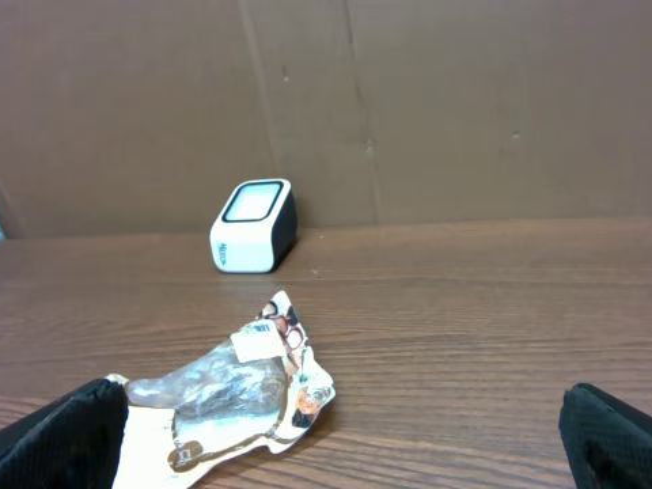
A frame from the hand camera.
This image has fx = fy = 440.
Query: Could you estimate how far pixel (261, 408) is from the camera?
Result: About 33cm from the camera.
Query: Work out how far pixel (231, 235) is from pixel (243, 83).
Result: The distance is about 22cm.
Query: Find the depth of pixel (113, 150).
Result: Its depth is about 76cm.
